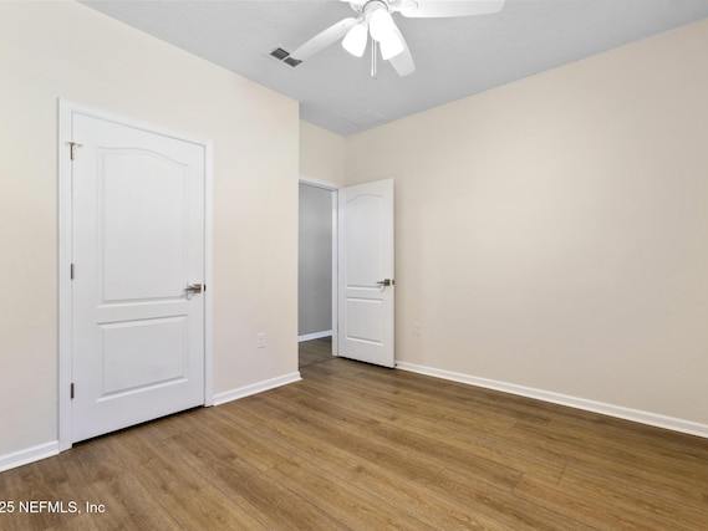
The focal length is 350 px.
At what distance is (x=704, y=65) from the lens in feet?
7.73

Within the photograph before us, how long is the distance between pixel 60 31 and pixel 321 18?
1659 millimetres

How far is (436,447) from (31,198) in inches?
116

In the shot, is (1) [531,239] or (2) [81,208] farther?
(1) [531,239]

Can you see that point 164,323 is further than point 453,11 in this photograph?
Yes

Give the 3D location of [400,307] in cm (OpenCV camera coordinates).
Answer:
(54, 49, 409)

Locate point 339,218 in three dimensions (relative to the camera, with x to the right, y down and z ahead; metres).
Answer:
(-0.18, -0.61, 4.55)

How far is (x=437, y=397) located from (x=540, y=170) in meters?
2.22

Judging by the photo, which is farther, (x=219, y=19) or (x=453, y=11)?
(x=219, y=19)

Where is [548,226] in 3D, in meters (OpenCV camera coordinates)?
(1.71, -0.34, 3.03)

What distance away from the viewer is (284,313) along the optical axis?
3.56 metres

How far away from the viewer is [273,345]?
11.3 feet

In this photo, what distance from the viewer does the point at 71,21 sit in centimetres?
236

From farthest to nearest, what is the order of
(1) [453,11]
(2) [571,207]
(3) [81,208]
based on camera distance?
(2) [571,207], (3) [81,208], (1) [453,11]

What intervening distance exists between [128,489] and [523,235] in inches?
132

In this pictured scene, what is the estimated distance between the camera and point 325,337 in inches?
236

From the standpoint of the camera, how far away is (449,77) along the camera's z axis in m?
3.15

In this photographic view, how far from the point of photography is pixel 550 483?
6.14 ft

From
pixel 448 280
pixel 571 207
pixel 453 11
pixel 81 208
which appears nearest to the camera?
pixel 453 11

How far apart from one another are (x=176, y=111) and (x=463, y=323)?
319cm

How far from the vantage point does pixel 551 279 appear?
301cm

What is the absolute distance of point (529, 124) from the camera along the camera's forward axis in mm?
3136

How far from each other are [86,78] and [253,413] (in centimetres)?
264
